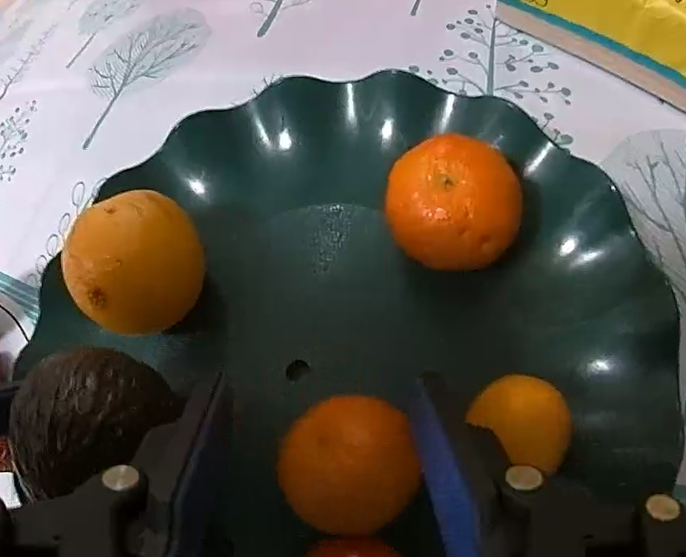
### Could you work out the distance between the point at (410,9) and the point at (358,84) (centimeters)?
about 9.4 centimeters

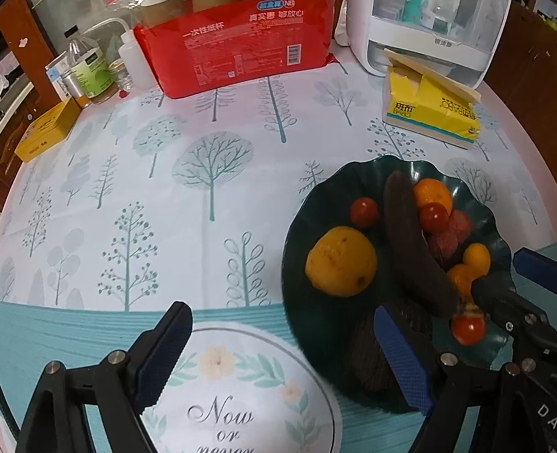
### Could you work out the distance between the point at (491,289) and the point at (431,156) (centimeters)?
about 22.6 centimeters

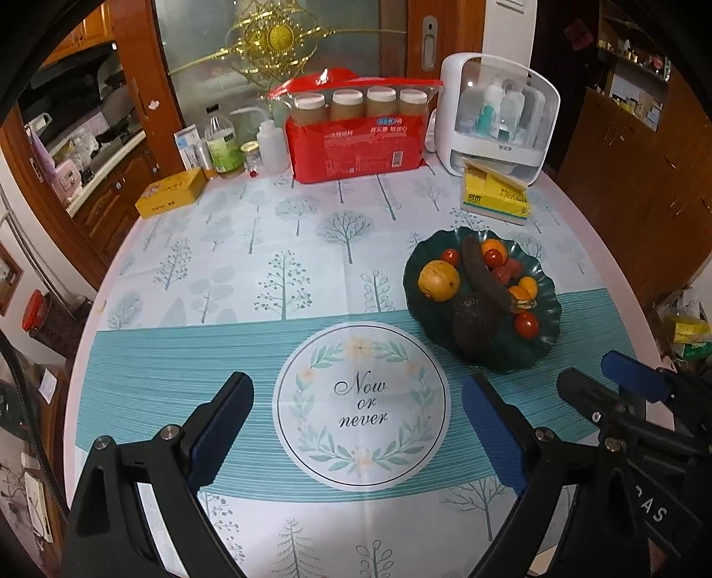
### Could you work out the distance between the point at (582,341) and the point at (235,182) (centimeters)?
about 76.4 centimeters

